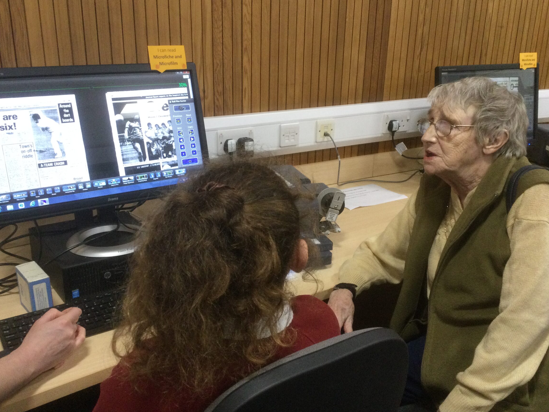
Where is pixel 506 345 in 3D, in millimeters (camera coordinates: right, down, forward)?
(504, 304, 1122)

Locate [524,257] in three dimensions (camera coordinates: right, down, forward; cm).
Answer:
(54, 11, 112)

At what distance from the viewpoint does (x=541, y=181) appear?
1.16m

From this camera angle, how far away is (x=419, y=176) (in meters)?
2.32

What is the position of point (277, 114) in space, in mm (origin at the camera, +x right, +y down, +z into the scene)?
(11, -339, 1907)

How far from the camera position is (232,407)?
0.62 m

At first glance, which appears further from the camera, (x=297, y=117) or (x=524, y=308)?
(x=297, y=117)

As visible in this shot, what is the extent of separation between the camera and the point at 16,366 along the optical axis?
0.94m

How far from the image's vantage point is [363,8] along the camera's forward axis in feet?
6.64

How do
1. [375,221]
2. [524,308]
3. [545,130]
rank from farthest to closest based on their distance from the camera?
[545,130] → [375,221] → [524,308]

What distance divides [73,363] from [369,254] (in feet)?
2.89

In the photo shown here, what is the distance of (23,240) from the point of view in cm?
152

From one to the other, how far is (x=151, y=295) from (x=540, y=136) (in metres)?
2.19

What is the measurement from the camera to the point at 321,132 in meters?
2.02

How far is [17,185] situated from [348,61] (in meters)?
1.35

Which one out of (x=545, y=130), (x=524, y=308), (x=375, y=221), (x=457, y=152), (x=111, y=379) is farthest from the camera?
(x=545, y=130)

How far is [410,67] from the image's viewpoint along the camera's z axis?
2218mm

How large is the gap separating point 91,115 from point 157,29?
0.47 meters

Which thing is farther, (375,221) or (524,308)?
(375,221)

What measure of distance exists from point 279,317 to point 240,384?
6.8 inches

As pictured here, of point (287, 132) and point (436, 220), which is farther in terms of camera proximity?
point (287, 132)

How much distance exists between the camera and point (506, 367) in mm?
1129

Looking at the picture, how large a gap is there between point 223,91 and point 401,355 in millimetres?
1275
